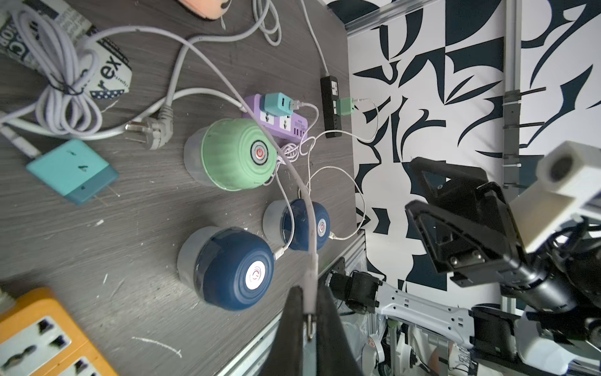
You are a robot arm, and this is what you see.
A curtain drawn across the picture starting from the right side would cover which first, the white plug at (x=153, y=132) or the teal adapter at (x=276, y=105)? -> The teal adapter.
To centre the white plug in the shot, which way should the camera pan, right or left? -> Left.
Would the white plug lead if the white plug and the purple power strip got reeled in toward the camera together? -> Yes.
Someone ordered these by distance from the lens, farthest first: the teal adapter, then the white plug. Is that wrong or correct? -> Correct.
